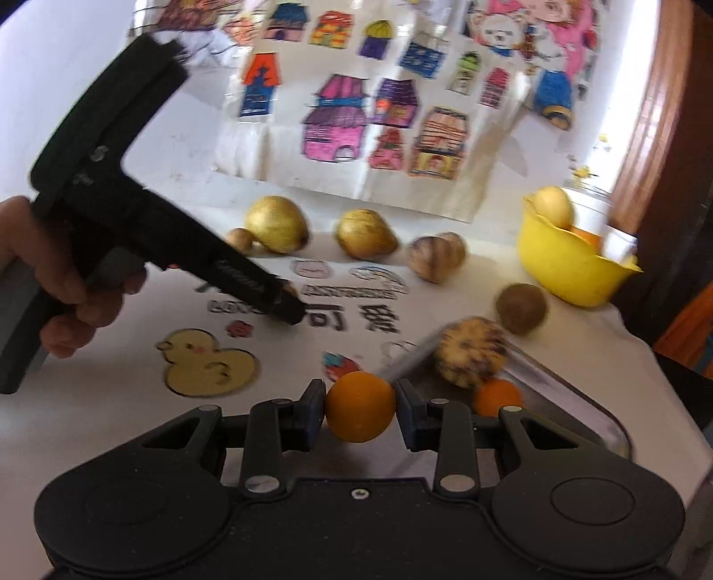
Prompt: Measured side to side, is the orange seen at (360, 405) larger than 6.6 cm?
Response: Nope.

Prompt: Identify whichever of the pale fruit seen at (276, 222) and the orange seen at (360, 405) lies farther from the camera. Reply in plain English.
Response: Given the pale fruit seen at (276, 222) and the orange seen at (360, 405), the farther one from the lens is the pale fruit.

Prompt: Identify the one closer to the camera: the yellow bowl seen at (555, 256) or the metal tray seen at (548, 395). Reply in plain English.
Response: Between the yellow bowl seen at (555, 256) and the metal tray seen at (548, 395), the lens is nearest to the metal tray.

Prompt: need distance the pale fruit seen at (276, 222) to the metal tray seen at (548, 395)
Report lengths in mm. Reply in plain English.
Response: The distance separating the pale fruit seen at (276, 222) and the metal tray seen at (548, 395) is roughly 282 mm.

